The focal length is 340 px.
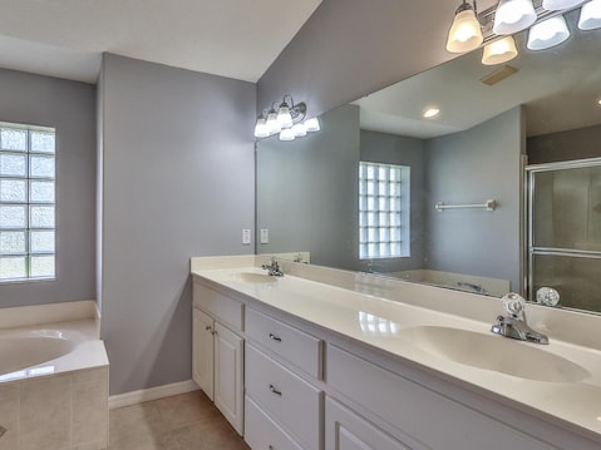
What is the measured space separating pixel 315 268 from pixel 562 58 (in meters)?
1.50

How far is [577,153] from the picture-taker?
3.86ft

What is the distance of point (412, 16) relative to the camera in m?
1.60

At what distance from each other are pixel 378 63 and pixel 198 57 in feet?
4.20

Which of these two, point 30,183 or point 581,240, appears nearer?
point 581,240

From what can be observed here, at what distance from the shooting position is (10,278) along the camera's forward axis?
2280 millimetres

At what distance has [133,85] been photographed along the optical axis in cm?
221

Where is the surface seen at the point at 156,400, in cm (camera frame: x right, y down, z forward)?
(-101, 122, 227)

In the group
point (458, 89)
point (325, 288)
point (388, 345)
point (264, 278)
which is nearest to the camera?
point (388, 345)

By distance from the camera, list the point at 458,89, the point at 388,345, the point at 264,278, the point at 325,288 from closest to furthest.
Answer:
1. the point at 388,345
2. the point at 458,89
3. the point at 325,288
4. the point at 264,278

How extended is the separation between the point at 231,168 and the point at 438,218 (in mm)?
1596

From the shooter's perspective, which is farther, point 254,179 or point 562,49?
point 254,179

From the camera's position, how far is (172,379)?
7.76 feet

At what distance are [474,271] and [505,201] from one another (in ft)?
0.96

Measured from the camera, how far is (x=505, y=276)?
1.33 m

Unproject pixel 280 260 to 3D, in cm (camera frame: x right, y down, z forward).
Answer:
(-16, 26, 253)

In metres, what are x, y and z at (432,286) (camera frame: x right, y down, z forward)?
(0.56, 0.27, 1.56)

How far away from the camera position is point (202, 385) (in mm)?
2254

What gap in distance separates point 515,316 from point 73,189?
285 centimetres

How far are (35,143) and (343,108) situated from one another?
229cm

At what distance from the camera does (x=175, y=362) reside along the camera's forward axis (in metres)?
2.38

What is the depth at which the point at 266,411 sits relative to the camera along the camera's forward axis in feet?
5.18
